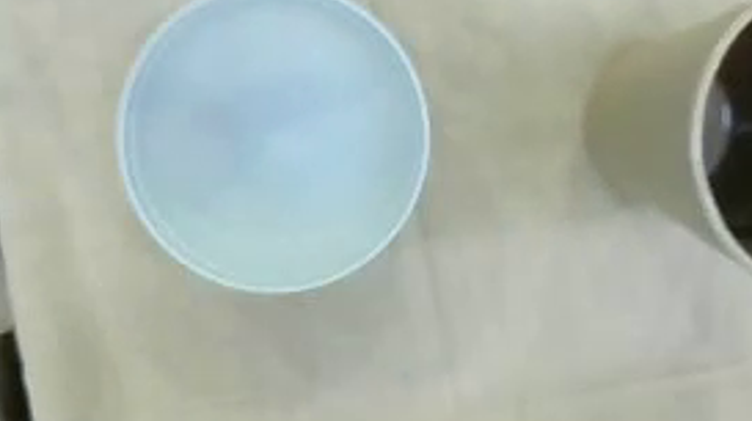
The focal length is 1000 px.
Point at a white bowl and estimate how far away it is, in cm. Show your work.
Pixel: (271, 122)
Edges: (119, 158), (425, 114)
Size in the image = sqrt((425 - 119)**2 + (158 - 114)**2) = 309 px
True size ~ 12.2 cm
Distance = focal length * true size / size in the image = 1000 * 12.2 / 309 = 39.5 cm
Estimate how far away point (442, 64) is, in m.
0.40
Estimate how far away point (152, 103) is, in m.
0.39
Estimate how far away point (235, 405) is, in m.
0.42
